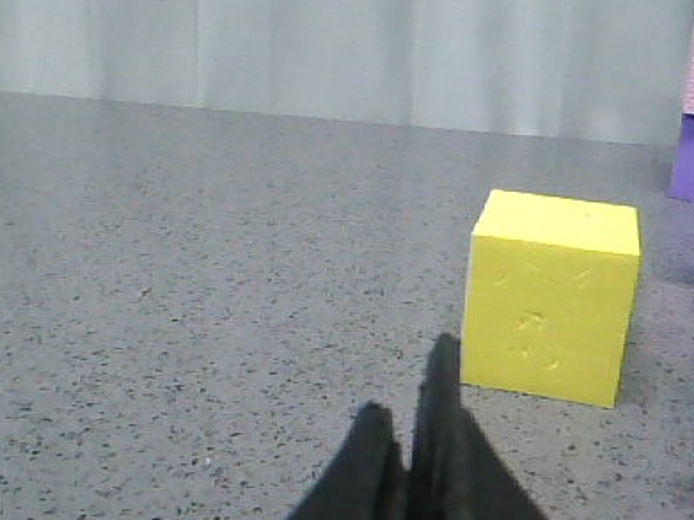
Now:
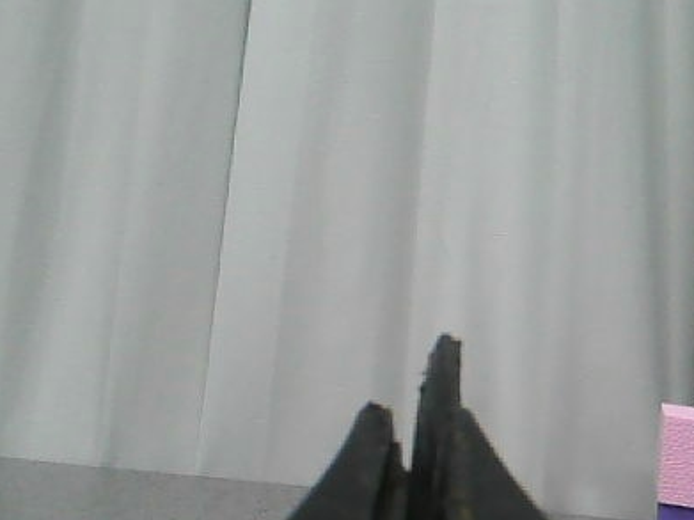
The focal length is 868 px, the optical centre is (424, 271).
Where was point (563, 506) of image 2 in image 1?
[579, 129]
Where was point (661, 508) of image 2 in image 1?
[686, 120]
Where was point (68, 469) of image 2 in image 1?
[66, 101]
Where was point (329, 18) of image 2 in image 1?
out of view
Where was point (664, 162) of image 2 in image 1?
out of view
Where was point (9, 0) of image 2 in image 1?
out of view
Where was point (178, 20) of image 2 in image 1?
out of view
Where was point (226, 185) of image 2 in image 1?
out of view
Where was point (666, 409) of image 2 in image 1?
out of view
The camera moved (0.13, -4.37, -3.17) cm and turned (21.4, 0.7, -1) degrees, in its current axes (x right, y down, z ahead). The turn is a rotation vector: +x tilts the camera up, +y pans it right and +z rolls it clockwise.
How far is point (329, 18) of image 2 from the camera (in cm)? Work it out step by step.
Match in image 1: out of view, so can't triangulate
Depth by eye ≈ 79.5 cm
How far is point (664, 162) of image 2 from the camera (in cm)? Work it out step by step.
Match in image 1: out of view, so can't triangulate
Depth by eye ≈ 78.7 cm
